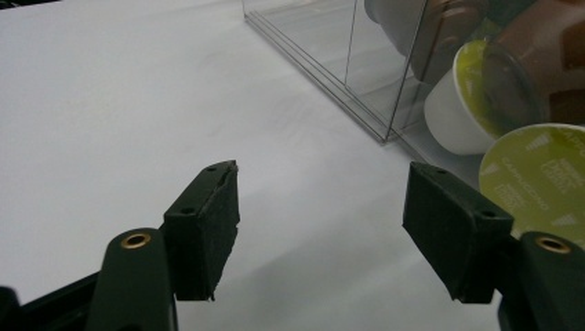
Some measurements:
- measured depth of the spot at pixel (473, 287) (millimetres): 79
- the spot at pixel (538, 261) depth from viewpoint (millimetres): 63
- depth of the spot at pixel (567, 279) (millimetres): 57
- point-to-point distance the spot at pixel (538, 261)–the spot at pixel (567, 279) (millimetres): 6
